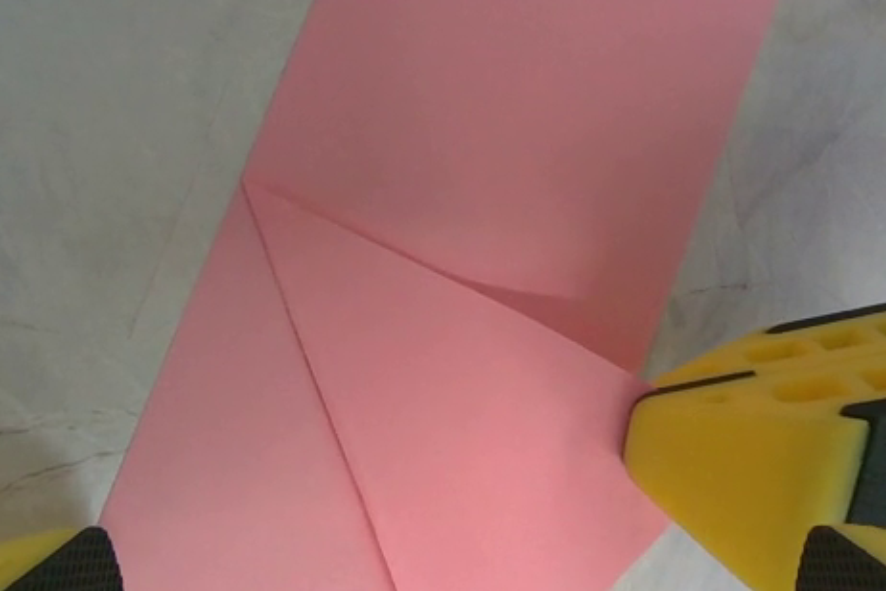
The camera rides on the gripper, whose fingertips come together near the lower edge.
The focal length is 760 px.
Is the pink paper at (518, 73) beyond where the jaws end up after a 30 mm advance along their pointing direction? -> Yes
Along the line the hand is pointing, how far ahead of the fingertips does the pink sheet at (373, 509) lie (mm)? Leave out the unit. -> 30
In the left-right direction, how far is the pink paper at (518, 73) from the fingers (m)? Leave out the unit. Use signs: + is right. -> +0.011
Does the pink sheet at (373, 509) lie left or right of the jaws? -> left
